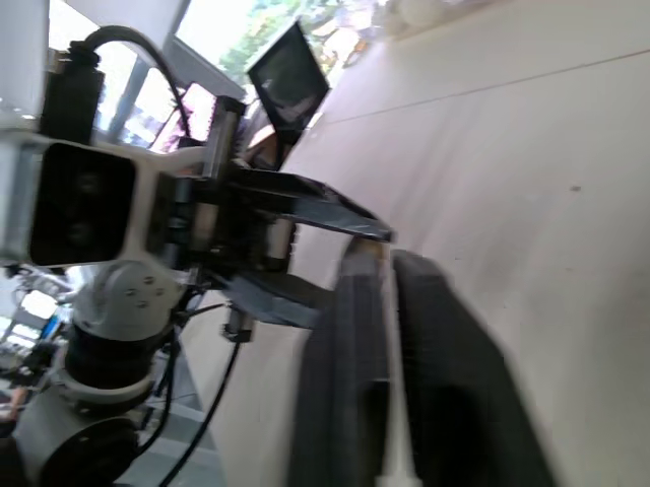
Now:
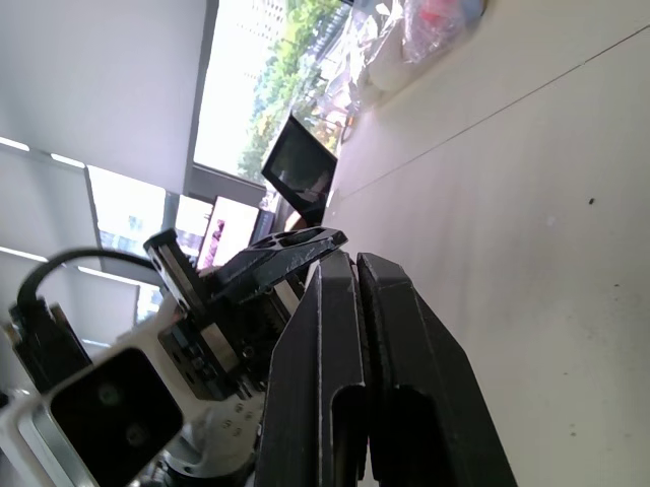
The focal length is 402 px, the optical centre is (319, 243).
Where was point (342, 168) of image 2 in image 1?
[337, 93]
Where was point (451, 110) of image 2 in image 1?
[471, 65]
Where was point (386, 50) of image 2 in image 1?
out of view
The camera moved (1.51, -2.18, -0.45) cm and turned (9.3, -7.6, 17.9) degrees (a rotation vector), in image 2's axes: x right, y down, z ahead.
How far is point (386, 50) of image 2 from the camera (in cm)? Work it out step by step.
Same point in image 1: out of view, so can't triangulate
Depth by eye ≈ 48.4 cm
